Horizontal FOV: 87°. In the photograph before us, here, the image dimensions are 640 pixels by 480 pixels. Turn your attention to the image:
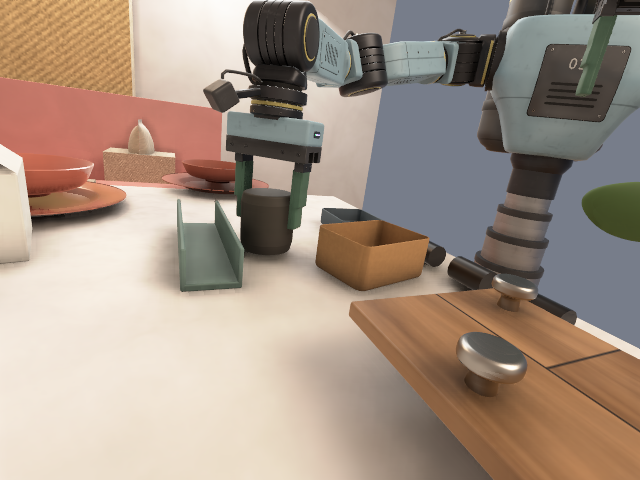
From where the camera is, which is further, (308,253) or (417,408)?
(308,253)

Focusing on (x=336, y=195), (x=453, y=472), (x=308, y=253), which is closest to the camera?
(x=453, y=472)

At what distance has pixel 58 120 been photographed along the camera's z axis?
1840mm

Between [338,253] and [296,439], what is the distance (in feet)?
0.754

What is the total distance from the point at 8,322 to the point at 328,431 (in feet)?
0.823

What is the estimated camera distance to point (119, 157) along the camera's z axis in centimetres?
179.3

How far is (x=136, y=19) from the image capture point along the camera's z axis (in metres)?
2.233

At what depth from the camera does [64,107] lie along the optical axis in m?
1.832

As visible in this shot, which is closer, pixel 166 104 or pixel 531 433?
pixel 531 433

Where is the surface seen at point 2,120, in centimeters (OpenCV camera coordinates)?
(-166.6, -62.7, 175.2)

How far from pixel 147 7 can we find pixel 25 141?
1190 mm

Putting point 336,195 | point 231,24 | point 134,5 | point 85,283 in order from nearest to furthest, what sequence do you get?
1. point 85,283
2. point 134,5
3. point 231,24
4. point 336,195

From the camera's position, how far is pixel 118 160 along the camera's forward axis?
5.892 ft

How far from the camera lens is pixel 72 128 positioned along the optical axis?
73.82 inches

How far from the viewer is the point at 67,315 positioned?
0.881 ft

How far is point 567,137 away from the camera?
0.709 m

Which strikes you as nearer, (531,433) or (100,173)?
(531,433)

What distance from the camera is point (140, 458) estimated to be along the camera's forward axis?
0.165m

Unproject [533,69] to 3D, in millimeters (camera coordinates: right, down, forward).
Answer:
(440, -351, 688)

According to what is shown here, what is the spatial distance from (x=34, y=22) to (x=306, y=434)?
2713mm

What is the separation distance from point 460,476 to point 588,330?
0.917ft

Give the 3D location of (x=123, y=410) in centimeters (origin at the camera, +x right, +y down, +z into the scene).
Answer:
(-11.2, 9.7, 19.0)

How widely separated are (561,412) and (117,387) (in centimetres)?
24.0
